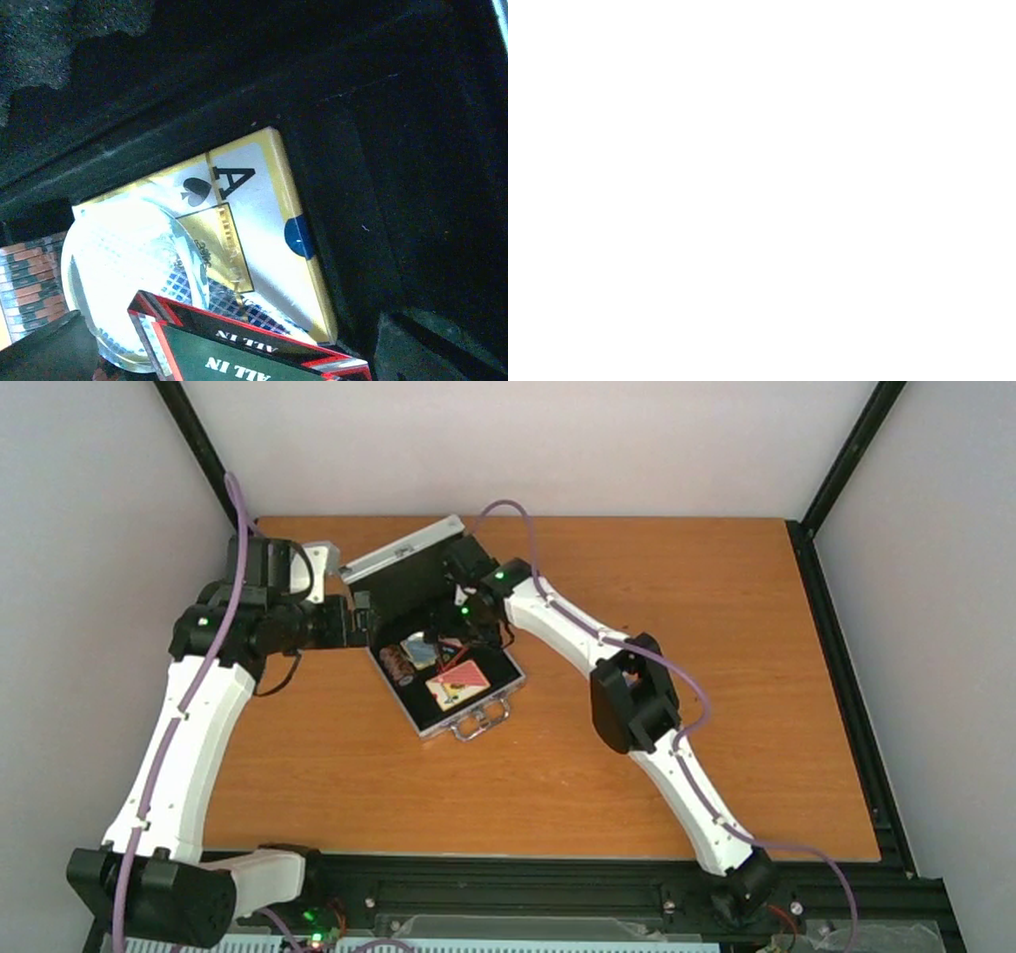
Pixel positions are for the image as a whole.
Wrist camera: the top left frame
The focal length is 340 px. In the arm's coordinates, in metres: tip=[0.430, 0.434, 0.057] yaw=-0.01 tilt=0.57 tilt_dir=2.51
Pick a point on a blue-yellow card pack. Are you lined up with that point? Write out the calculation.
Blue-yellow card pack: at (256, 218)
Where the gripper would land: (237, 326)
Offset right in the image ≈ 0.001 m
Offset up in the image ≈ 0.030 m
Image right, in the arm's axes = (cos(yaw), sin(yaw)) = (cos(-0.01), sin(-0.01)) = (1.000, -0.010)
Image up, in the arm's axes = (-sin(yaw), cos(yaw)) = (0.010, 1.000)
Move = offset right · image right + offset up · image up = 0.001 · (1.000, -0.010) + 0.030 · (0.010, 1.000) = (0.001, 0.030) m
Target = tip + move = (0.430, 0.434) + (0.001, 0.030) = (0.431, 0.464) m
Distance to move = √(0.001² + 0.030²) = 0.030 m
Lined up (within 0.02 m)? 0.030 ≥ 0.02, so no
